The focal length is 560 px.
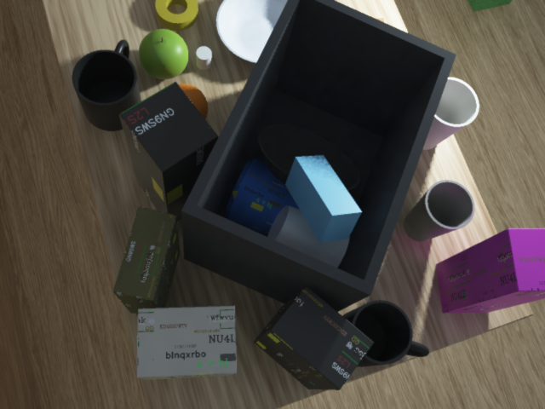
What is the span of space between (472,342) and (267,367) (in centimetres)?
112.6

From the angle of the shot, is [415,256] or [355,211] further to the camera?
[415,256]

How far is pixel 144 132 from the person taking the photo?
1.890ft

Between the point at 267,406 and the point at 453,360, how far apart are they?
1.09 m

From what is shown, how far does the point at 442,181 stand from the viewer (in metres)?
0.72

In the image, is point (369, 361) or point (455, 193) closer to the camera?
point (369, 361)

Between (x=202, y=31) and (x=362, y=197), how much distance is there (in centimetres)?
35.2

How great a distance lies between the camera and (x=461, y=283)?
2.371ft

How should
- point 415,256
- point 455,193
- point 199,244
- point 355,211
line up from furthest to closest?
1. point 415,256
2. point 455,193
3. point 199,244
4. point 355,211

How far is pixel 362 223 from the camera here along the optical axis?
696 mm

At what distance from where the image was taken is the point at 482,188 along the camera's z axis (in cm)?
182.0

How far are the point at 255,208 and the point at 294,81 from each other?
215 millimetres

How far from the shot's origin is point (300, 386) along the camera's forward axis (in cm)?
72.2

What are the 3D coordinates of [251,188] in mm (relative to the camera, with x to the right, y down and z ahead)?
(-26, -20, 699)

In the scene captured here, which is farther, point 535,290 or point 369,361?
point 369,361

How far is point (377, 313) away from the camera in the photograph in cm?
73.3

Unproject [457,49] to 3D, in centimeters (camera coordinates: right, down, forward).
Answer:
(64.8, -54.1, 197.3)

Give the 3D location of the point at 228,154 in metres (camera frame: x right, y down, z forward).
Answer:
(-0.048, -0.055, 0.623)

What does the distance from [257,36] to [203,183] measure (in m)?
0.40

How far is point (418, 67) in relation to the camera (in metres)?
0.67

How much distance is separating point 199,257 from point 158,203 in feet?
0.29

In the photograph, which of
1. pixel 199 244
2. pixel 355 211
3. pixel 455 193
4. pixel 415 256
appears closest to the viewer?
pixel 355 211

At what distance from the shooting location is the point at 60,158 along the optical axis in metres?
1.66
